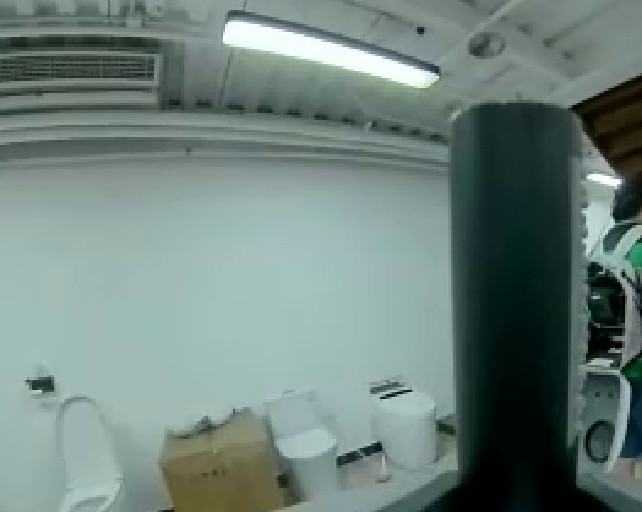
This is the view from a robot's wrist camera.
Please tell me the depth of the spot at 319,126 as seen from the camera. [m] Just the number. 2.82
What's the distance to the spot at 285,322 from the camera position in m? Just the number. 2.90
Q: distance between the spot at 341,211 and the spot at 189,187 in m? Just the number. 1.15
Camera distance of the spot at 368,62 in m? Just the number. 1.94
